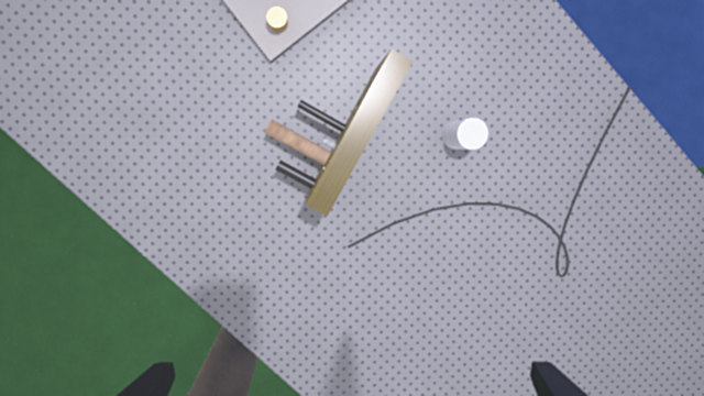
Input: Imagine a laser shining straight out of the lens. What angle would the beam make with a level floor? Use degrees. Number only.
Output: 82
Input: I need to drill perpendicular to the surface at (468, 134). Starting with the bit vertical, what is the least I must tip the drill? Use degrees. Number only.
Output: 0
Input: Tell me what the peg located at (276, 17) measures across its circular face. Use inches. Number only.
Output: 0.7
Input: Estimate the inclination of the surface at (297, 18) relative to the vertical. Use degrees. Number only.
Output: 90
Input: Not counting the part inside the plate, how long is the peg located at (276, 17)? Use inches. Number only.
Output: 0.9
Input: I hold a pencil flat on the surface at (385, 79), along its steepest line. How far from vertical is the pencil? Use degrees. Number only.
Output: 90
